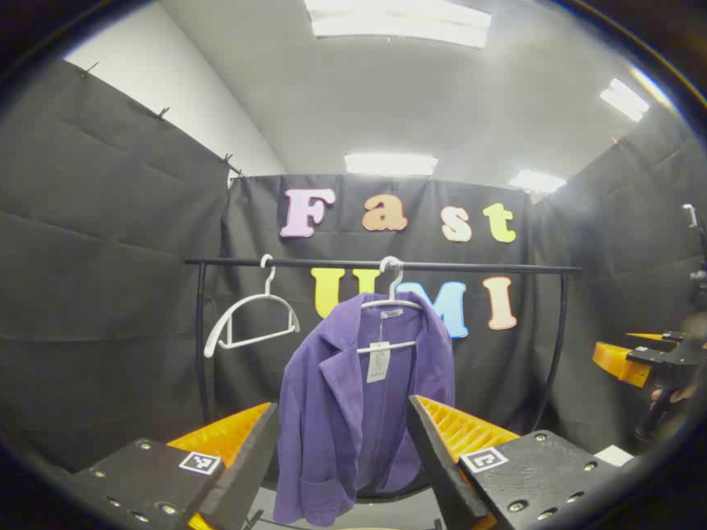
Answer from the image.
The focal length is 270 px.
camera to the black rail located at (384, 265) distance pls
The estimated depth of the black rail located at (384, 265) from the camera is 1.8 ft.
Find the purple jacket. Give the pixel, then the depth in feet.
(355, 406), 1.3 ft
